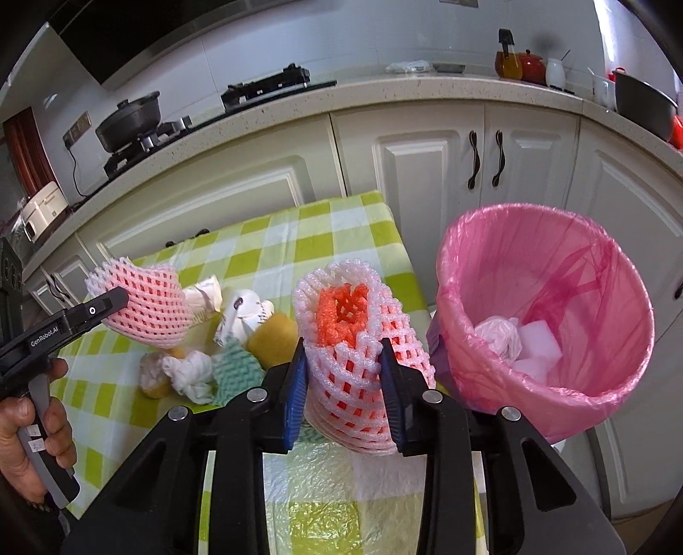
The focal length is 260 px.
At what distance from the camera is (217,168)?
419 millimetres

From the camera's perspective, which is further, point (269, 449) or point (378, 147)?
point (378, 147)

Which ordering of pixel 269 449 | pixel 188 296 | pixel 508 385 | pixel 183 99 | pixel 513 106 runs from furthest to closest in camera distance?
pixel 183 99 → pixel 513 106 → pixel 188 296 → pixel 508 385 → pixel 269 449

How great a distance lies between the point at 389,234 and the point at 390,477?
30.0 cm

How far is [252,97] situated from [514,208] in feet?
1.998

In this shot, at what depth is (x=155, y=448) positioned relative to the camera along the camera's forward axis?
48 millimetres

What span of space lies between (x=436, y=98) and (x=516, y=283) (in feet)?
1.097

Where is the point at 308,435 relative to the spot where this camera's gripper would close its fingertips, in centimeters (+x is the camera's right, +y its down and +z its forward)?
(-3.0, 9.4, 6.7)

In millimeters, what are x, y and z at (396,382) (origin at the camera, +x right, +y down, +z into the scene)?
(19, 34, 85)

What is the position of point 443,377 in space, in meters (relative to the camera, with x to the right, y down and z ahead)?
(0.085, 0.080, 0.202)

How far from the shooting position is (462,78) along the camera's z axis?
306mm

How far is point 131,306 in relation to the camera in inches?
7.02

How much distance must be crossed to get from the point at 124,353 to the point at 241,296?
0.265 m

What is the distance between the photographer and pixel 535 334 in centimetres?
28.5

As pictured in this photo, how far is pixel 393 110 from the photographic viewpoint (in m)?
0.376

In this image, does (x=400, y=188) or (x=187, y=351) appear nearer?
(x=187, y=351)

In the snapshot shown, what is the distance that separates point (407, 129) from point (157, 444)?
1.655 ft

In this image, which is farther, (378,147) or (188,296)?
(378,147)

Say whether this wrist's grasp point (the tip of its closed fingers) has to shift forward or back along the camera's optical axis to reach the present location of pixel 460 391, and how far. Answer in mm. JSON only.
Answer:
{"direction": "forward", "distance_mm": 56}

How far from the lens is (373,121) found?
0.391 metres

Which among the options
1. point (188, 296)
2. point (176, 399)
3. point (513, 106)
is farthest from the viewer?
point (513, 106)

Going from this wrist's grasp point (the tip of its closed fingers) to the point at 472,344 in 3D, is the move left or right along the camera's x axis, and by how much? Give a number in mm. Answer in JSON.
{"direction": "right", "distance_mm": 80}

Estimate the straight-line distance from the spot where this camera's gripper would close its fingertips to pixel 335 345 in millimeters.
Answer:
26

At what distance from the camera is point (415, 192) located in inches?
19.61

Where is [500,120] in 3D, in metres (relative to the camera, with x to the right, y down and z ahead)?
(0.314, -0.321, 0.379)

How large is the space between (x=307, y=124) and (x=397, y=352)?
0.412 meters

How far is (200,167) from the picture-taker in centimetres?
40.8
